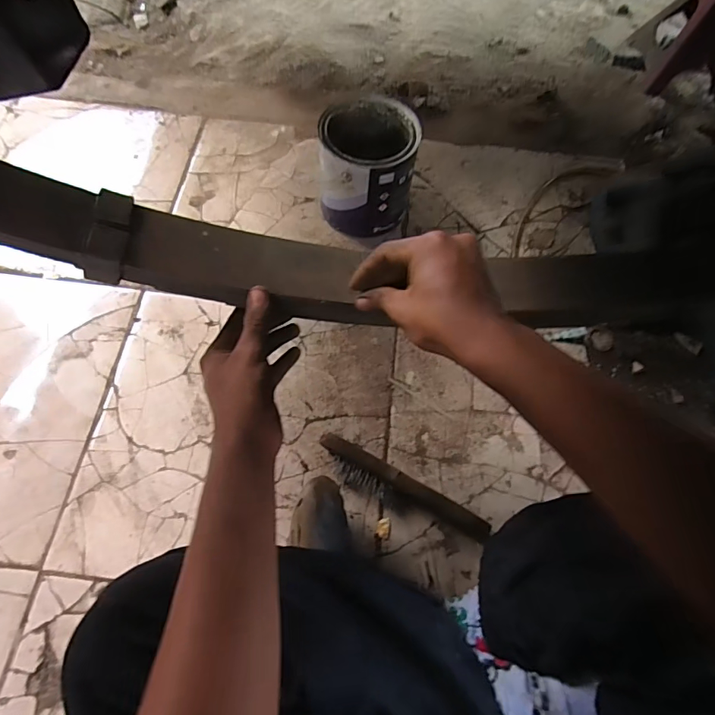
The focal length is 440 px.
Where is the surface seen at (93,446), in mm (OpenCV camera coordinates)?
(-353, 119, 592)

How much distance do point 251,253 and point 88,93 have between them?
69.8 centimetres

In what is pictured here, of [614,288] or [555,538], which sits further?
[614,288]

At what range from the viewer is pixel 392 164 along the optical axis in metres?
0.621

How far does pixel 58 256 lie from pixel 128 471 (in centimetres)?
34.5

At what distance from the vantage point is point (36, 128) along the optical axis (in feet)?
2.619

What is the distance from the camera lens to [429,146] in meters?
0.809

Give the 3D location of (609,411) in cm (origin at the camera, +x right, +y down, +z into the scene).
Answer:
(15.9, 3.4, 28.0)

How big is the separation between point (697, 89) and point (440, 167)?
561 millimetres

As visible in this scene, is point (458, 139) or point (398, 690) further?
point (458, 139)

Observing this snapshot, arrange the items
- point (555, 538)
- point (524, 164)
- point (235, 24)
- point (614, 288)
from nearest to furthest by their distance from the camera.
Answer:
point (555, 538) → point (614, 288) → point (524, 164) → point (235, 24)

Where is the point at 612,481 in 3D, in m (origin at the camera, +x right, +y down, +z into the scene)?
(0.161, 0.078, 0.279)

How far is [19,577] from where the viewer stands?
520 mm

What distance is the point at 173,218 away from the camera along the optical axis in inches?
14.85

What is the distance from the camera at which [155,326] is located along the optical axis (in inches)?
26.08

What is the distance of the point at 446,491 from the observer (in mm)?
584

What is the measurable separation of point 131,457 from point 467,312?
0.496 meters

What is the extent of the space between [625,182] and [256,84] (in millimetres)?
694

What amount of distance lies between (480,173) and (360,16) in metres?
0.490

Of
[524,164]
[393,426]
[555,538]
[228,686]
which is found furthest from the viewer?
[524,164]

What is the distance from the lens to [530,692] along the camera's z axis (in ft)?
1.304

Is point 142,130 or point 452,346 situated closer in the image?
point 452,346

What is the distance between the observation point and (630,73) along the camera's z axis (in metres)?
0.887
